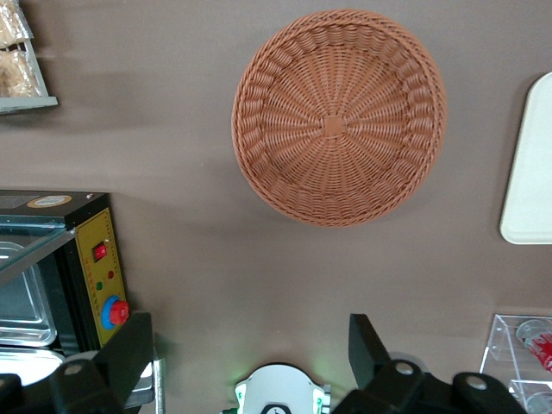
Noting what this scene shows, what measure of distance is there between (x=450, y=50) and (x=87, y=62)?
0.536m

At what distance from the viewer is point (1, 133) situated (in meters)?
0.560

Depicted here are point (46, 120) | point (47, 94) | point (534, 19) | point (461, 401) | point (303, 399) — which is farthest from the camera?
point (303, 399)

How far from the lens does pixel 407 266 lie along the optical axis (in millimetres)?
587

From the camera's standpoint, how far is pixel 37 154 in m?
0.568

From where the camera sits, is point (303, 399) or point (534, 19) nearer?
point (534, 19)

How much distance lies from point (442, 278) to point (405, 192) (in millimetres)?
210

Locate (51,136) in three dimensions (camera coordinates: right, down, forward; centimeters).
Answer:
(-38.0, -12.5, 55.5)

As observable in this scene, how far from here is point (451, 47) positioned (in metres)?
0.464

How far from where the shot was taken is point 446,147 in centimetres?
51.1

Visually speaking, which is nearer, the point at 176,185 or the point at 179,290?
the point at 176,185

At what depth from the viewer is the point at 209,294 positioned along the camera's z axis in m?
0.641

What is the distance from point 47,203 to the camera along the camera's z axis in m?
0.519

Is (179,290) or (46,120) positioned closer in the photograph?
(46,120)

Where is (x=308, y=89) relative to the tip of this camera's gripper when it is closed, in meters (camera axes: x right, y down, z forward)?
(0.055, -0.229, 0.319)

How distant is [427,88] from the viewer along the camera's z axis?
1.430 ft

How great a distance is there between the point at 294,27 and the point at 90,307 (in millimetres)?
512

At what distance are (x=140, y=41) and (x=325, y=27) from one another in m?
0.275

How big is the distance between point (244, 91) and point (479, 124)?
0.351 meters

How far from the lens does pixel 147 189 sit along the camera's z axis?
0.575 m

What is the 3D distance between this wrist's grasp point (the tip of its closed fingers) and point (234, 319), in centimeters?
52.5

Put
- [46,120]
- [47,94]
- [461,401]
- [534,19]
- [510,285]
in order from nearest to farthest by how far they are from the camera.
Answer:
[461,401] → [534,19] → [47,94] → [46,120] → [510,285]

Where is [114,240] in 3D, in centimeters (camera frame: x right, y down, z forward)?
(-29.2, 5.1, 59.4)

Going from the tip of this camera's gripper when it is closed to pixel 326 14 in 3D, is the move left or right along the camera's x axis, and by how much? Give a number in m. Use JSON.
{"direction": "right", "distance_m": 0.072}

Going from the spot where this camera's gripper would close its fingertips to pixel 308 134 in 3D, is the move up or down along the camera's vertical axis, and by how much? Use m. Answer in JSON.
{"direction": "up", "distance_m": 0.169}

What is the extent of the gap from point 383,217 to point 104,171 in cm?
47.9

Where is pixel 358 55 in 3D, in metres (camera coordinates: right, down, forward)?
(0.111, -0.217, 0.463)
